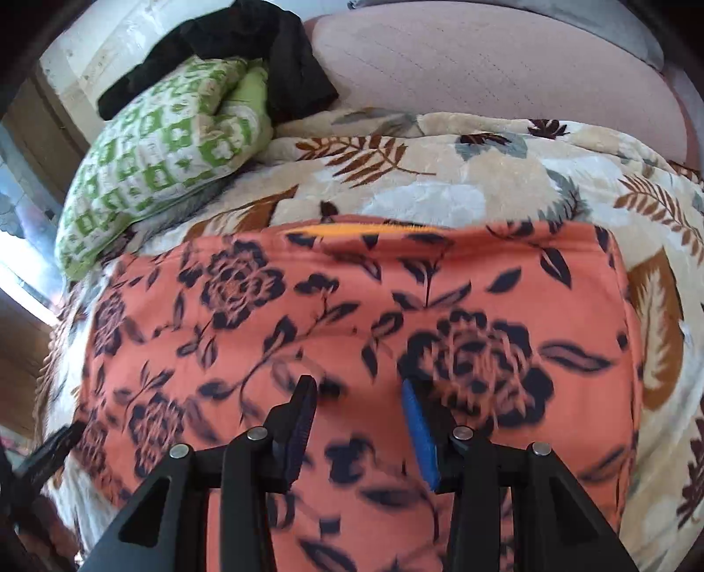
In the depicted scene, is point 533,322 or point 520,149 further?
point 520,149

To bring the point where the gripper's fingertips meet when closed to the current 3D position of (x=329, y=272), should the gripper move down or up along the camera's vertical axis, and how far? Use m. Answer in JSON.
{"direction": "up", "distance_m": 0.061}

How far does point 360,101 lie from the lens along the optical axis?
0.26 m

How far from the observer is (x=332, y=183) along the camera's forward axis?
0.844 ft

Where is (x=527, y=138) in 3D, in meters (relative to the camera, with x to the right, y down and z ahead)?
(0.195, -0.196, 0.218)

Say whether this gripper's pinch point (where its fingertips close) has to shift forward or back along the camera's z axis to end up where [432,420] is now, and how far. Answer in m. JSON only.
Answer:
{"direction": "back", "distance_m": 0.049}

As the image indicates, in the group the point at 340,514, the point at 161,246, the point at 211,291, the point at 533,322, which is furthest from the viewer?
the point at 161,246

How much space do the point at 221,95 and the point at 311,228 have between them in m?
0.27

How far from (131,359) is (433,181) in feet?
1.04

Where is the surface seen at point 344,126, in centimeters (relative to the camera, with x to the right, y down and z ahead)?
(-1.6, -23.0, 28.2)

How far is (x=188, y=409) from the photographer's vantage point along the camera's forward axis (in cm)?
14.2

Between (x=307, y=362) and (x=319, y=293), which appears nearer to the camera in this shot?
(x=307, y=362)

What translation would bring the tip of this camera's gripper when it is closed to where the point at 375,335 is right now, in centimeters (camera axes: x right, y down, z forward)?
(0.9, -2.3, 1.4)

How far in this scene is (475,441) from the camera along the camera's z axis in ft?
0.22

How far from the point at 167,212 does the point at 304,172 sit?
0.727ft

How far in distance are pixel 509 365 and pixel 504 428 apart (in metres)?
0.03

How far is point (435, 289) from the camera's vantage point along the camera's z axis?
0.15 meters

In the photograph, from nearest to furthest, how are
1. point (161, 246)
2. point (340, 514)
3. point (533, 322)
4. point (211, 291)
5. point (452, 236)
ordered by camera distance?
point (340, 514) < point (533, 322) < point (452, 236) < point (211, 291) < point (161, 246)

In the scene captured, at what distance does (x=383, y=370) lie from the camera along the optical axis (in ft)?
0.43

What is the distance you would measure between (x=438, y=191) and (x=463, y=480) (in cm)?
21.7

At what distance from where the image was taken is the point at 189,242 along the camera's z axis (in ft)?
0.71

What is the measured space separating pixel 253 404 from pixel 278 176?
0.26 metres

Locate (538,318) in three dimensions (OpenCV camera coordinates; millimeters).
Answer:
(99, 5, 123)

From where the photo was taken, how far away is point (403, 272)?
0.17 m

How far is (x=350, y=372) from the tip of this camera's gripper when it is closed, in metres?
0.008

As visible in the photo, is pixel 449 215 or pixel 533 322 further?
pixel 449 215

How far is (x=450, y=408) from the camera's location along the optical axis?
0.12 m
